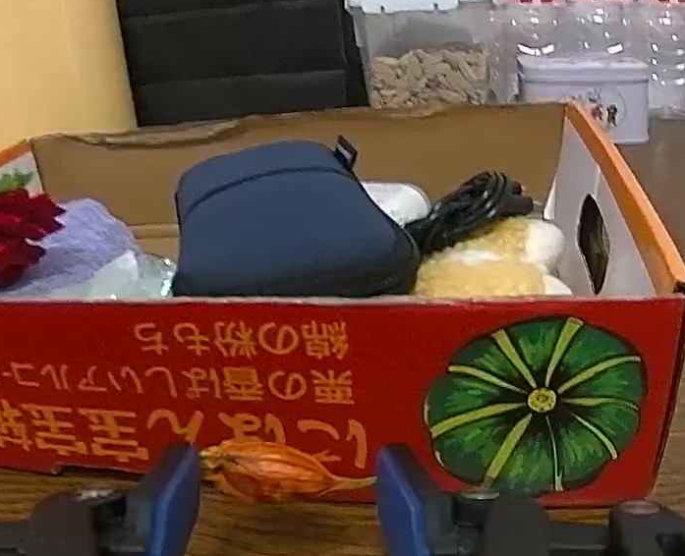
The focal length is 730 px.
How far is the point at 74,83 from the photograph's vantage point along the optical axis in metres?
0.508

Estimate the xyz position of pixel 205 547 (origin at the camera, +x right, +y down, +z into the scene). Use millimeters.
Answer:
(-39, 78, 199)

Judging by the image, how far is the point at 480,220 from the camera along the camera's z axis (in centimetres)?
25.1

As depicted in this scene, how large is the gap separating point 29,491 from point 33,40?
0.376 m

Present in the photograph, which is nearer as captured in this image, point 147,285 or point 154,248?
point 147,285

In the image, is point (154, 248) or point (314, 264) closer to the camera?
point (314, 264)

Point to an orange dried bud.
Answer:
[273,470]

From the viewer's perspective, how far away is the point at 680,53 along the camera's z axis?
1.919ft

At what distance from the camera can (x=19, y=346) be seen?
203 millimetres

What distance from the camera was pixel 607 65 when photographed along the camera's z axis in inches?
20.85

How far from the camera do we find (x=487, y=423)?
18.9cm

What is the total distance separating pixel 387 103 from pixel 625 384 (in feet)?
1.427

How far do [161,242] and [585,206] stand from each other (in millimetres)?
245

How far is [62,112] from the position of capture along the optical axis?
509 millimetres

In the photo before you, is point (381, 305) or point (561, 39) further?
point (561, 39)

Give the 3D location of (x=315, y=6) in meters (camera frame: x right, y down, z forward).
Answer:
(-0.019, -0.221, 0.567)

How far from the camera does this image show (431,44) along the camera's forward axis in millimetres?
549

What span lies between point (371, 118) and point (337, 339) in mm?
226
